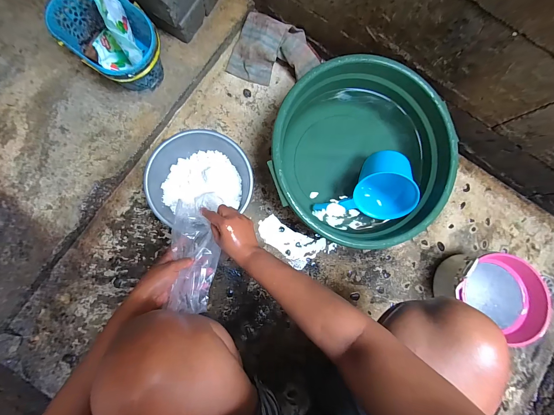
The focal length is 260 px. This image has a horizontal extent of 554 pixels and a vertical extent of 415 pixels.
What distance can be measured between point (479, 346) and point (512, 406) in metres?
0.697

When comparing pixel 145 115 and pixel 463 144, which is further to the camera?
pixel 463 144

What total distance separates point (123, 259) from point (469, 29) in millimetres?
896

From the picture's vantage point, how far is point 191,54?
0.659 meters

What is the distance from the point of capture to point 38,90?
612mm

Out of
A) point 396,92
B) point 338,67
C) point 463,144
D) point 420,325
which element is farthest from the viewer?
point 463,144

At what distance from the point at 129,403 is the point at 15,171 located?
0.631 metres

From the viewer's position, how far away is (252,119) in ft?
2.333

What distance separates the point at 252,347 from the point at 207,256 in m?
0.331

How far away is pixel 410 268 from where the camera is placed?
74.9 cm

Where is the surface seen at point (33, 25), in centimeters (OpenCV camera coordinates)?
(-58.6, -43.9, 61.6)

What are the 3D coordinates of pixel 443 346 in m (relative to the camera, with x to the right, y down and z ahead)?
(0.234, 0.196, 0.360)

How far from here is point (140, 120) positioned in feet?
2.104

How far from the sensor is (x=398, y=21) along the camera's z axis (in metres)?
0.536

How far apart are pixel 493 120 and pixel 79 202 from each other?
1.020m

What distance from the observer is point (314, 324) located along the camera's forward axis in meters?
0.356

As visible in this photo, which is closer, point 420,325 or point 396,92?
point 420,325

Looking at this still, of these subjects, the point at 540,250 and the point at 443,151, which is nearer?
the point at 443,151

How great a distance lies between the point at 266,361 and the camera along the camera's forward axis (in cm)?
69.1

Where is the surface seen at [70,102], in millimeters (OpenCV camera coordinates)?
(-500, -254, 618)

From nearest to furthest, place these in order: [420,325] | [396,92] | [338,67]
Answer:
[420,325], [338,67], [396,92]

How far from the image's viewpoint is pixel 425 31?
0.525 metres

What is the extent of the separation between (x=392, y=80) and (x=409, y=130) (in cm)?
14.1
